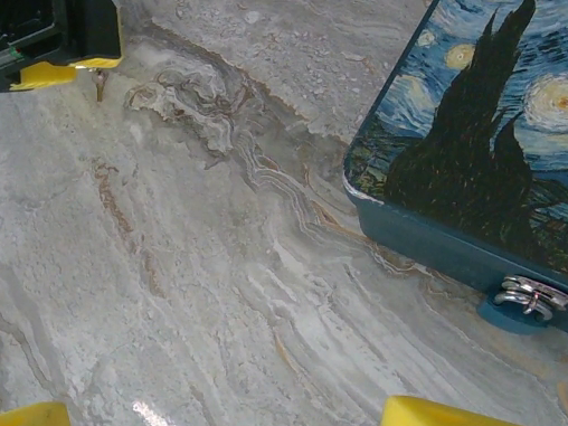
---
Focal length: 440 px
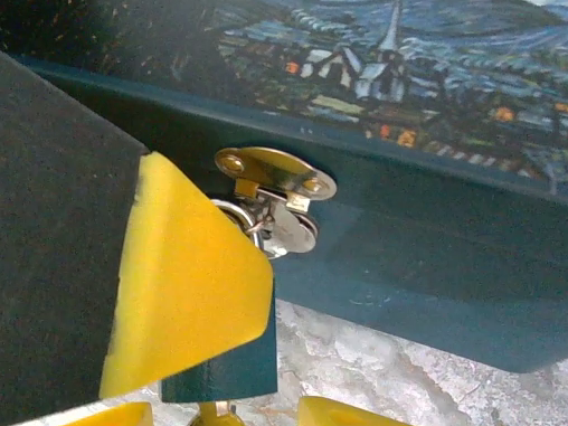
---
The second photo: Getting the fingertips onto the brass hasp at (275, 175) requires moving one centimetre to the right, five centimetres up and two centimetres forward.
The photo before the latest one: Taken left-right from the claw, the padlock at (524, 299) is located twelve centimetres to the right.
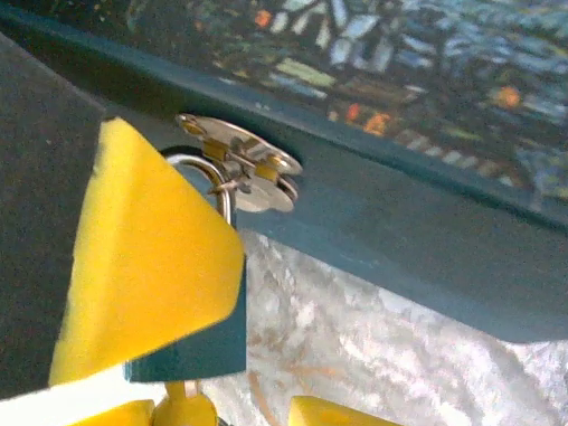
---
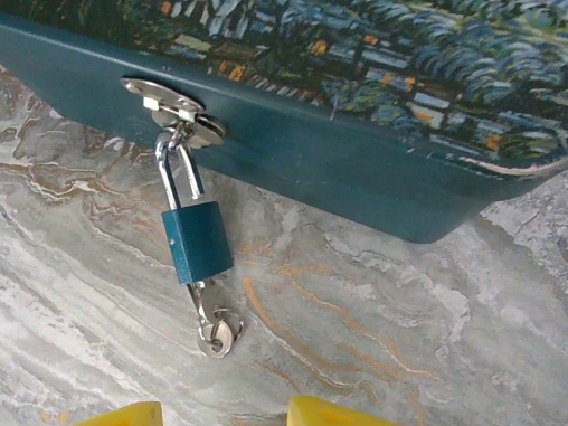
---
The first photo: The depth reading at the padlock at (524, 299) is seventeen centimetres.
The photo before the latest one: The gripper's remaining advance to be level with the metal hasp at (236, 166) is two centimetres.
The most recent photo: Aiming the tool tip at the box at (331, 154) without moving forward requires three centimetres to the right and five centimetres up.
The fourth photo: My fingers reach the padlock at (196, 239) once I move one centimetre to the left, two centimetres up and six centimetres forward.
